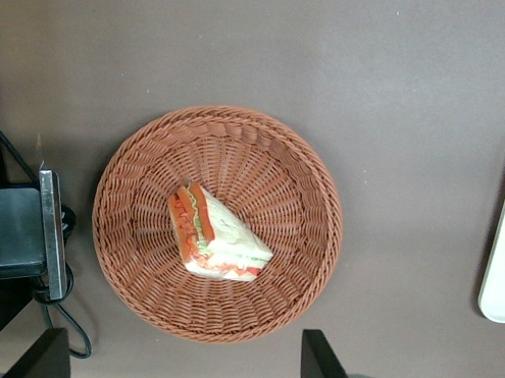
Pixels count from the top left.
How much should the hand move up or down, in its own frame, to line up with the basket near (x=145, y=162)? Up by 5.4 centimetres.
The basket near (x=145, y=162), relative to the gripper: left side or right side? Left.
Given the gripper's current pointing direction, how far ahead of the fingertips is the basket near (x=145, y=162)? ~33.2 centimetres.
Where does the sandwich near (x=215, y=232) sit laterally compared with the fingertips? Right by 1.1 centimetres.
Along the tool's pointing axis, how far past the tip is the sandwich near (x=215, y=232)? ~23.5 centimetres.
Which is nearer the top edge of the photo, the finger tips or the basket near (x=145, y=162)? The basket near (x=145, y=162).
